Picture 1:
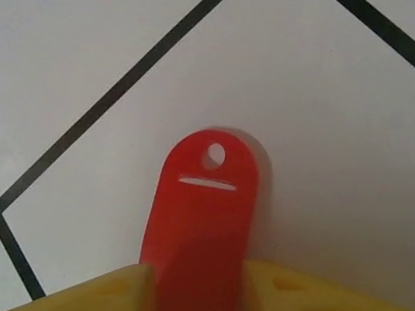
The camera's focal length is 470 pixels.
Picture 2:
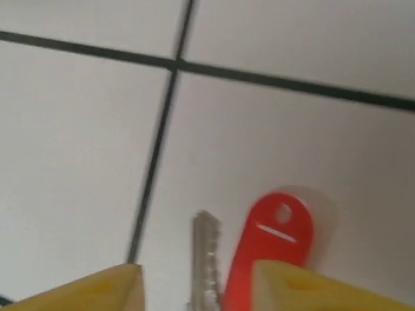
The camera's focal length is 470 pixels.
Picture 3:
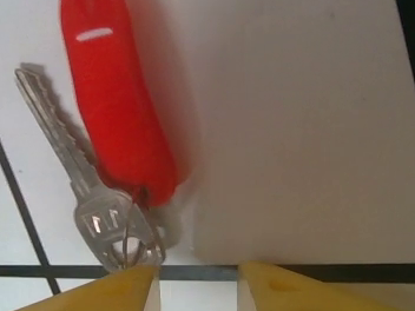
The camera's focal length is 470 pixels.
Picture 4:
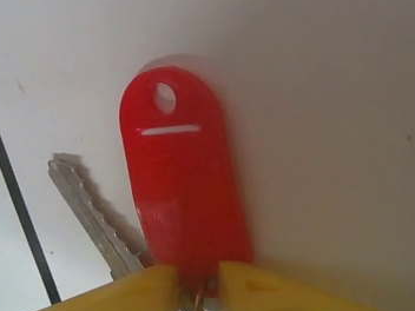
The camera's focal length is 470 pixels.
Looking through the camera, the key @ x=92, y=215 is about 0.105 m away.
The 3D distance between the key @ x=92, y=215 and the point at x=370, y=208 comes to 0.058 m.
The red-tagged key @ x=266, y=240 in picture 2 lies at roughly 0.145 m from the camera.
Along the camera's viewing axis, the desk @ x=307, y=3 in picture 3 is 0.072 m out.
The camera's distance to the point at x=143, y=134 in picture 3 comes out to 0.089 m.
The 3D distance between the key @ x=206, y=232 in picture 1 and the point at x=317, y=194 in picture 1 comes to 0.024 m.
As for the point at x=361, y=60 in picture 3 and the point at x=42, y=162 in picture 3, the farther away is the point at x=42, y=162 in picture 3.
